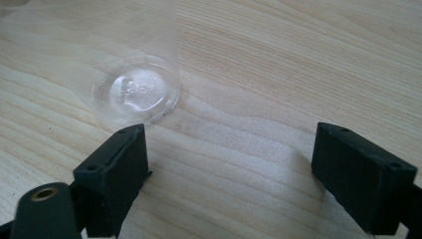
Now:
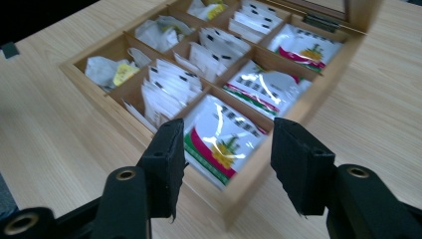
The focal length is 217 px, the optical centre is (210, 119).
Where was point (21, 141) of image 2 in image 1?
out of view
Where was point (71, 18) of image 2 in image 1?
out of view
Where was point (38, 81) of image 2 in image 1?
out of view
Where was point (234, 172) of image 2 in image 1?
out of view
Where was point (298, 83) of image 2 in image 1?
out of view
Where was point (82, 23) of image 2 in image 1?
out of view
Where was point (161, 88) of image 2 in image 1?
out of view
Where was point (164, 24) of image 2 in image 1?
out of view
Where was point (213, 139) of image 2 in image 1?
out of view
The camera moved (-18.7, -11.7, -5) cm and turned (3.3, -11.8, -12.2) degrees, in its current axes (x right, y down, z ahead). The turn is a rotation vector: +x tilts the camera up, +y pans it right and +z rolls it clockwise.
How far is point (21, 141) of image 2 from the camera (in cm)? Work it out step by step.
Same point in image 1: out of view, so can't triangulate
Depth by eye: about 26.7 cm
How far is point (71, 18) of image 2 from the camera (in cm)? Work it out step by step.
Same point in image 1: out of view, so can't triangulate
Depth by eye: about 41.9 cm
